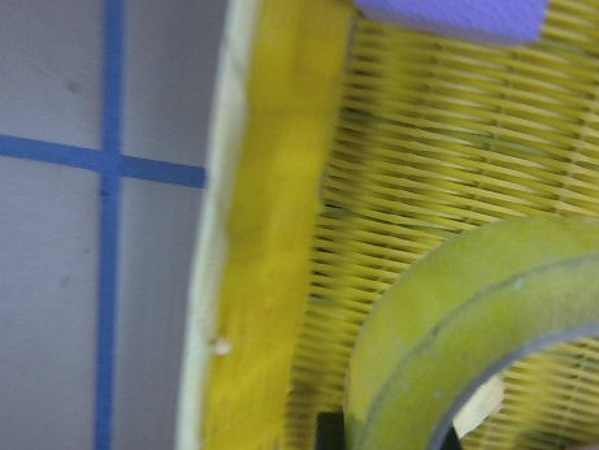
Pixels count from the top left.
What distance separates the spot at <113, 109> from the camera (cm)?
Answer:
28 cm
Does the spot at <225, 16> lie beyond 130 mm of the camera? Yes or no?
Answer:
yes
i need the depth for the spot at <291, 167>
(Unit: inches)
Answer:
10 in
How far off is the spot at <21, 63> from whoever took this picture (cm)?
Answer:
28 cm
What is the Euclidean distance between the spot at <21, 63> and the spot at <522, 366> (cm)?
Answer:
27 cm
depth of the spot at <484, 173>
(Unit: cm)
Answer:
26 cm
